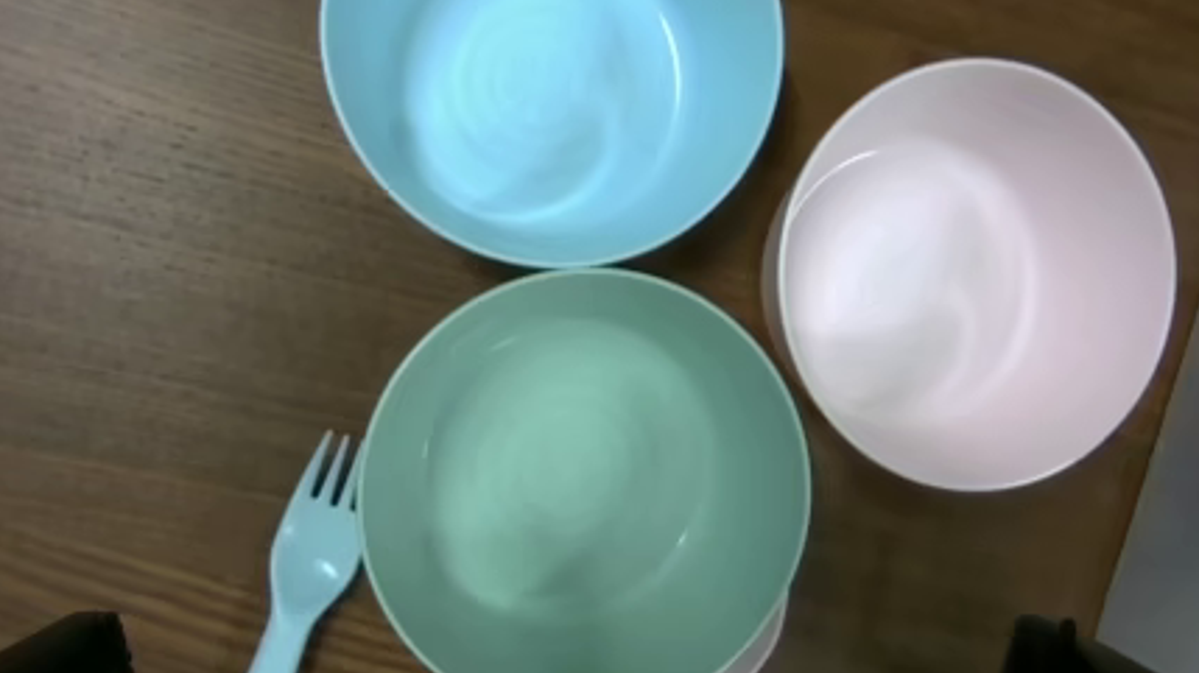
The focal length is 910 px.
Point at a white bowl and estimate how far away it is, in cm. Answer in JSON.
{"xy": [968, 283], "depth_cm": 29.5}
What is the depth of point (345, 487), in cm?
27.1
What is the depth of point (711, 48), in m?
0.264
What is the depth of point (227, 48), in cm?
26.5
